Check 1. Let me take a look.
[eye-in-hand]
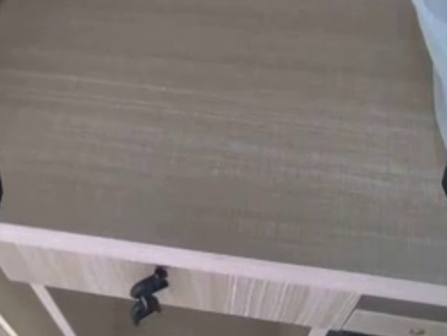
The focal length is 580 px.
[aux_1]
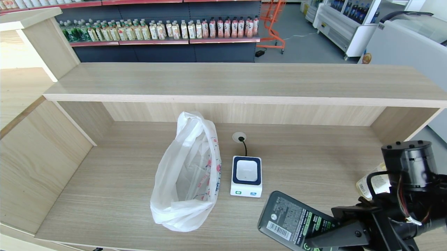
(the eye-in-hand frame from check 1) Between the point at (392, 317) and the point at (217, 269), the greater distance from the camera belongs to the point at (392, 317).
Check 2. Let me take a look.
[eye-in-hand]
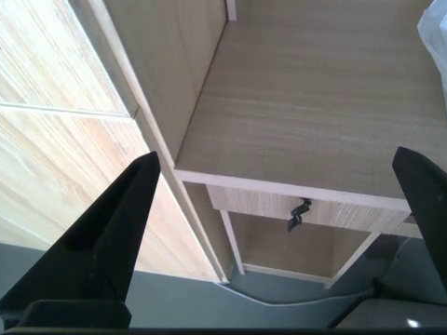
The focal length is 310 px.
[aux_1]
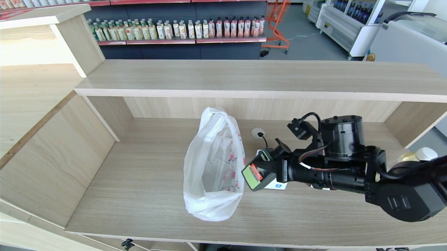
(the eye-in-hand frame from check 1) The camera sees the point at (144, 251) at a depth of 35.2 cm.
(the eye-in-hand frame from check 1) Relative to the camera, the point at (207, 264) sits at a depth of 35.4 cm.
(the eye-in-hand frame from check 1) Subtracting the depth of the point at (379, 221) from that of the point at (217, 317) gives 50.3 cm.
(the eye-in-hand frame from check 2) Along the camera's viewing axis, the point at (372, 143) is 37.0 cm out.
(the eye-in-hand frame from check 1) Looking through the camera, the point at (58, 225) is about 35.0 cm away.
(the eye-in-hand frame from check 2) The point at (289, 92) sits 42.7 cm from the camera.
